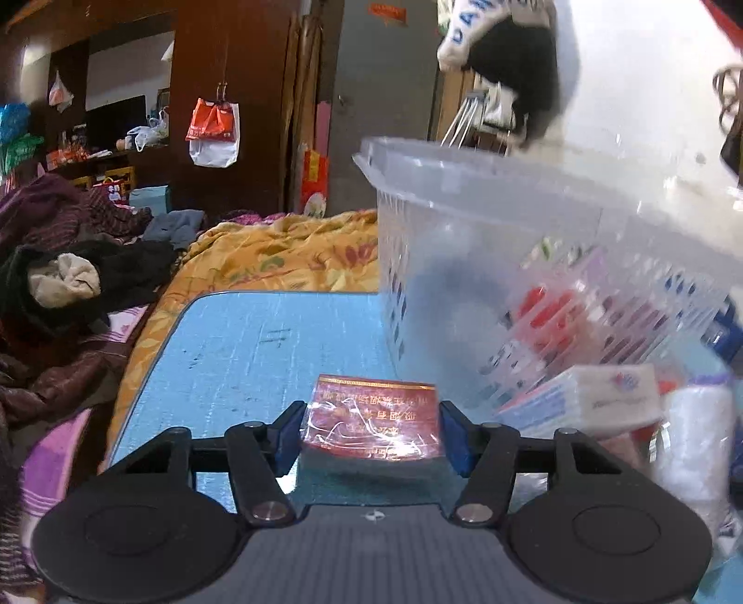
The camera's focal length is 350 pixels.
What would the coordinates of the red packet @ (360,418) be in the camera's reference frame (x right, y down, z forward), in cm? (-0.4, 3.4, 12.9)
